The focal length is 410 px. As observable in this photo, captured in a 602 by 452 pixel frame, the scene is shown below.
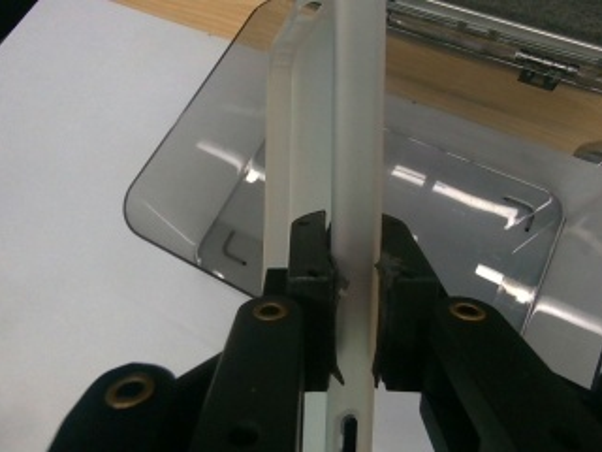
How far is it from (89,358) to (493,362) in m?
0.299

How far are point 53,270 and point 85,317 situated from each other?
50mm

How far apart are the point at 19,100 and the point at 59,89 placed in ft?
0.130

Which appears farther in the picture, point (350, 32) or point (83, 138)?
point (83, 138)

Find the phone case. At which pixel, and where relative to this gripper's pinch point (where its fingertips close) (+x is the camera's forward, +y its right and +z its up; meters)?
(348, 121), offset (-0.035, -0.001, 0.026)

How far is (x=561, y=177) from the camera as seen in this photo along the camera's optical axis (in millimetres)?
288

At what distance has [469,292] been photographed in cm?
27.0

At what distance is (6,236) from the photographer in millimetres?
333

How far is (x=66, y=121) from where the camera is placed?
0.365m

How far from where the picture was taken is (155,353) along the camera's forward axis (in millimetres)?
284

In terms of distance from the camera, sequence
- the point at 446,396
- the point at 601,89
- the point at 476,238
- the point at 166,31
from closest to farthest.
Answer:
the point at 446,396, the point at 601,89, the point at 476,238, the point at 166,31

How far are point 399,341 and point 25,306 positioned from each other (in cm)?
32.7

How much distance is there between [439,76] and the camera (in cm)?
26.2

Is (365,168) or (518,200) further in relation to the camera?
(518,200)

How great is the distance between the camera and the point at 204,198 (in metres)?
0.295

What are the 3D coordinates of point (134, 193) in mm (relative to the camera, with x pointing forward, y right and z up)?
(216, -88, 17)

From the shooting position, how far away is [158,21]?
15.42 inches

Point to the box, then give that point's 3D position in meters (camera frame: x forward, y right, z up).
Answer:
(490, 217), at (0.285, 0.133, 0.006)

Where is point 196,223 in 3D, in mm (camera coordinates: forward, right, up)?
(305, -78, 2)
